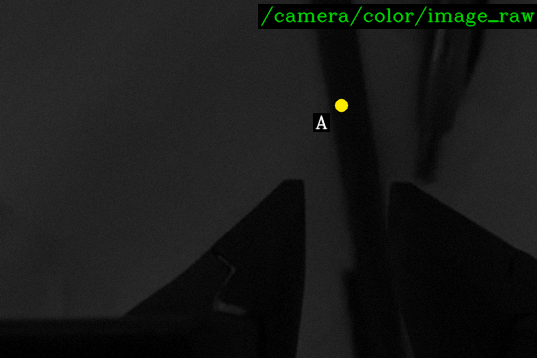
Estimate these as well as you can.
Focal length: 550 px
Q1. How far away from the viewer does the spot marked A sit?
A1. 12.9 cm

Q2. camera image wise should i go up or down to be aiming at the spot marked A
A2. Up

